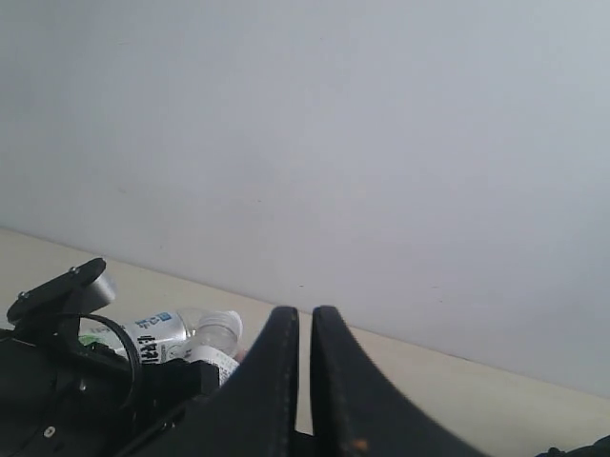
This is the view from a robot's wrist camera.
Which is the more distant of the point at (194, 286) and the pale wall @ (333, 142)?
point at (194, 286)
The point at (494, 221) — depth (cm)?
65.6
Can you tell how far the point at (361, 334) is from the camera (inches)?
28.8
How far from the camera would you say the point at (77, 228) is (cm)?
82.2
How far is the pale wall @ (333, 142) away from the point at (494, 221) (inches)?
9.9
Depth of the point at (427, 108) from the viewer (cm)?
63.6
